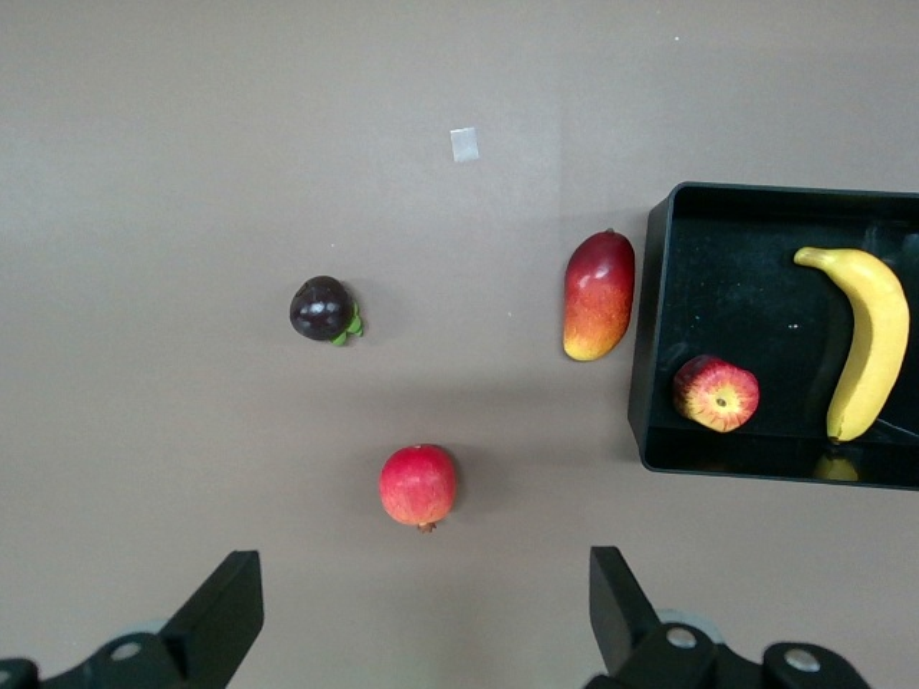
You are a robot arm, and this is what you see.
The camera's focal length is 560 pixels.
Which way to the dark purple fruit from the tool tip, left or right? left
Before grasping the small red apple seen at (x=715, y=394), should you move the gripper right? yes
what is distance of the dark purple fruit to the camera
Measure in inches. approx. 20.4 inches
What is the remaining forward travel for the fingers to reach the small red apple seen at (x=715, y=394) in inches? approx. 13.1 inches
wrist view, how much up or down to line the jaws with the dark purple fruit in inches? up: 2.7 inches
